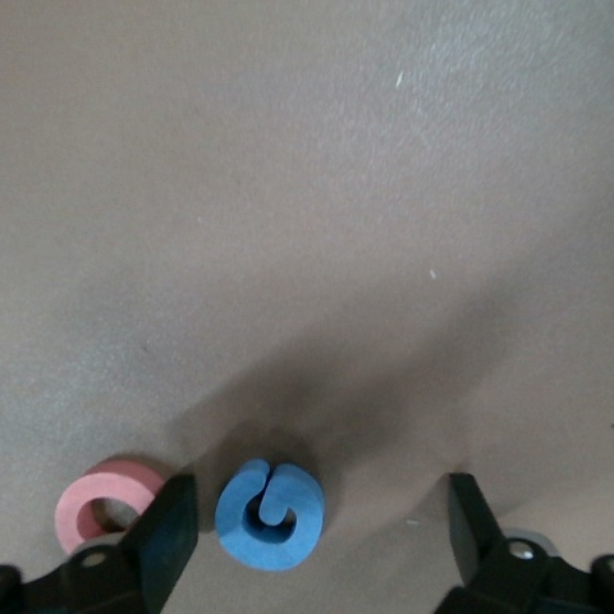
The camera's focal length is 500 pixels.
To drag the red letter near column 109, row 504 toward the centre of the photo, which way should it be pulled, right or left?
Right.
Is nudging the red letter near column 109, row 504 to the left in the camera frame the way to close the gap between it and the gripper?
No.
